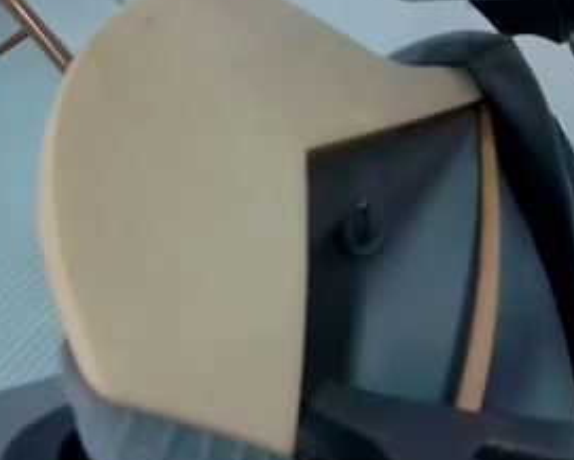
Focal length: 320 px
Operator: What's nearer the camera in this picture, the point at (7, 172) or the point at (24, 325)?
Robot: the point at (24, 325)
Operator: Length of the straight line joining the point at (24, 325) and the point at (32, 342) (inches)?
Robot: approx. 1.5 in
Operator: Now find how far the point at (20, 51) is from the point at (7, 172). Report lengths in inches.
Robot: approx. 19.3 in
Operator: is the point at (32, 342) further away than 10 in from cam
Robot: yes
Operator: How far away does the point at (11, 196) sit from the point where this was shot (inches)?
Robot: approx. 21.7 in
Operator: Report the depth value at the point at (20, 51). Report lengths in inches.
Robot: approx. 26.9 in
